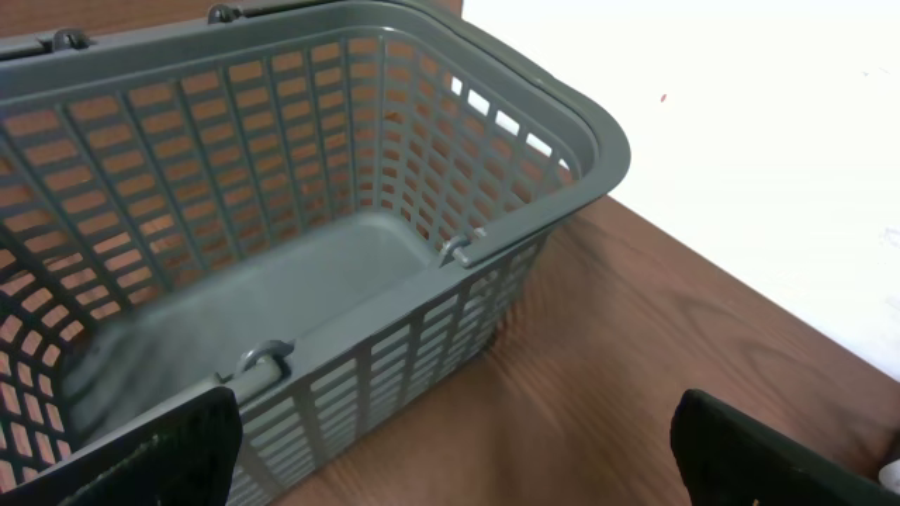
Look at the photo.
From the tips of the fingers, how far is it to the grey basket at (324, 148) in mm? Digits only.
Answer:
416
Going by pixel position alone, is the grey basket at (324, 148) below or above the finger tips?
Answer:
above
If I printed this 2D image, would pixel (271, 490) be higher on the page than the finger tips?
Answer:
no
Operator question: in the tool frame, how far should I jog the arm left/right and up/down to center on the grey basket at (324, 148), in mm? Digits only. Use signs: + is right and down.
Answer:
-132, 35
